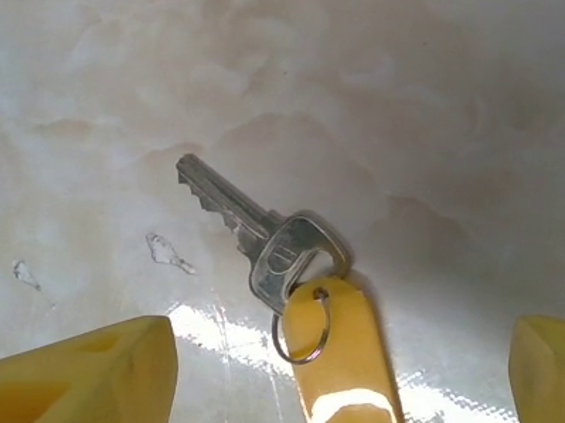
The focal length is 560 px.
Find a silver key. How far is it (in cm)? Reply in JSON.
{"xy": [278, 244], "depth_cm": 13.7}
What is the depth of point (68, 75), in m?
0.161
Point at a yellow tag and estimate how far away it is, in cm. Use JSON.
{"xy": [347, 392], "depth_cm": 12.8}
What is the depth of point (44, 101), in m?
0.164
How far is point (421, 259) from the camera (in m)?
0.127
